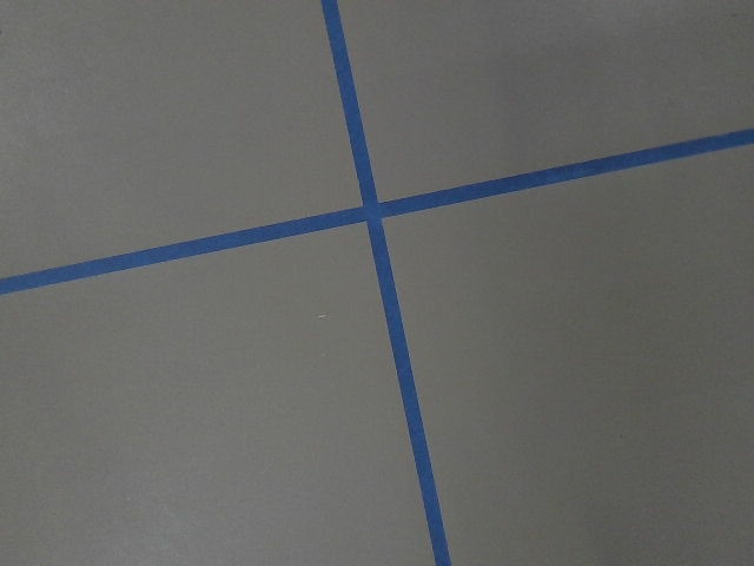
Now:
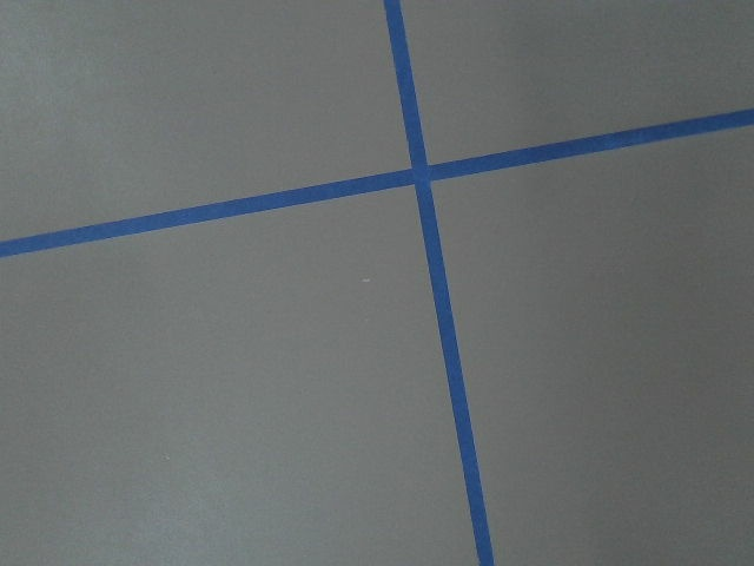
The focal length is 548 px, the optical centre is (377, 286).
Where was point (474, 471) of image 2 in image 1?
[433, 499]
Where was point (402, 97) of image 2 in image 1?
[351, 137]
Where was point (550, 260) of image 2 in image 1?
[499, 291]
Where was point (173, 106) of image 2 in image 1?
[126, 150]
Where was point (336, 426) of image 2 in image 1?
[296, 460]
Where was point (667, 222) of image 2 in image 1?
[609, 251]
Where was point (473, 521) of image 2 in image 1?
[434, 549]
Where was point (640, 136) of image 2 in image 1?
[580, 170]
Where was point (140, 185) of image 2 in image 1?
[95, 229]
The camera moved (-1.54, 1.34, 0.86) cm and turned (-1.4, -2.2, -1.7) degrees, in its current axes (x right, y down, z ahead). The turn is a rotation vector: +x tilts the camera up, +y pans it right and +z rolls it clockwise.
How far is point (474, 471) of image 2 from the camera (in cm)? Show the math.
Match in image 1: (433, 499)
Lens distortion: small
Without the rotation = (433, 499) rotated by (1.4, 2.2, 1.7) degrees = (448, 486)
Disparity in x = 448 − 474 = -26 px
Pixels from centre = 448 − 377 = 71 px
Depth = (focal length × move right − pixels from centre × move ahead) ÷ disparity = (548 × (-1.54) − 71 × 0.86) ÷ (-26) = (-843.92 − 61.06) ÷ (-26) = -904.98 ÷ (-26) = 34.8 cm
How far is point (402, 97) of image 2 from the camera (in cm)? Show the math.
Match in image 1: (351, 137)
Lens distortion: small
Without the rotation = (351, 137) rotated by (1.4, 2.2, 1.7) degrees = (377, 122)
Disparity in x = 377 − 402 = -25 px
Pixels from centre = 377 − 377 = 0 px
Depth = (focal length × move right − pixels from centre × move ahead) ÷ disparity = (548 × (-1.54) − 0 × 0.86) ÷ (-25) = (-843.92 − 0) ÷ (-25) = -843.92 ÷ (-25) = 33.8 cm
